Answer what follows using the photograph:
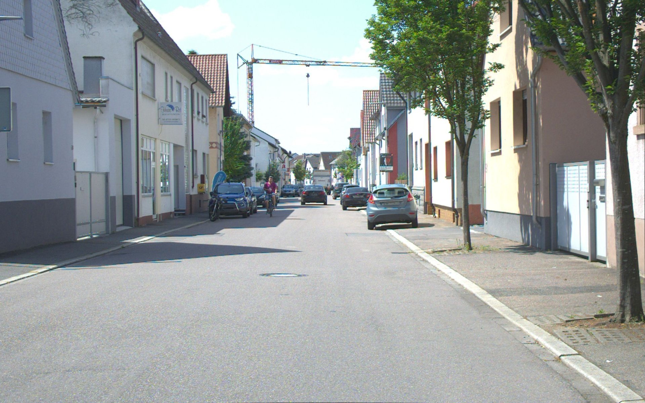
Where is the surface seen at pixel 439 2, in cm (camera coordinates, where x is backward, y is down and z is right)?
(-2352, -395, 244)

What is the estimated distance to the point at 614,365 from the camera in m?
9.39

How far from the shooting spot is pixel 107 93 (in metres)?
35.9

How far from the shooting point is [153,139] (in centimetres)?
4262

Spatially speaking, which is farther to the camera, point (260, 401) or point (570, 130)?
point (570, 130)

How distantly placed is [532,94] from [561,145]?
3495 millimetres

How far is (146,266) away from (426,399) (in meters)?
13.8

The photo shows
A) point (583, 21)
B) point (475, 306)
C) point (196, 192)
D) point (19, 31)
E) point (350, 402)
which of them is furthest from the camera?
point (196, 192)

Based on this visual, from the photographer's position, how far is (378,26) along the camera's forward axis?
964 inches

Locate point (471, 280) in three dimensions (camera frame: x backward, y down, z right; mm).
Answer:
(-17684, 1269, 2316)

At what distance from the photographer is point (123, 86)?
36.1 m

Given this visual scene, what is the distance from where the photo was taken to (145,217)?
132ft

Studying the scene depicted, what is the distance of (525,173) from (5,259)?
11.8m

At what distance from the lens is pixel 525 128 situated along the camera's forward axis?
26.7m

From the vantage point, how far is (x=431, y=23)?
81.8ft

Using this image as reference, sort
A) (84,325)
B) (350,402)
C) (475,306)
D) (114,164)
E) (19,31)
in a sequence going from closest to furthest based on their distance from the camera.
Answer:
(350,402)
(84,325)
(475,306)
(19,31)
(114,164)

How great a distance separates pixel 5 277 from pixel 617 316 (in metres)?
11.1

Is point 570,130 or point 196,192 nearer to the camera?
point 570,130

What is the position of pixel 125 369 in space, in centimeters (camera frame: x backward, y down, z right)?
(-932, 138, -158)

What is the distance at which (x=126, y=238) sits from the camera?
32524mm

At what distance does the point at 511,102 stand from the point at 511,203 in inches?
98.8

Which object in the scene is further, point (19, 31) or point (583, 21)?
point (19, 31)

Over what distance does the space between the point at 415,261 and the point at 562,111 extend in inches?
169
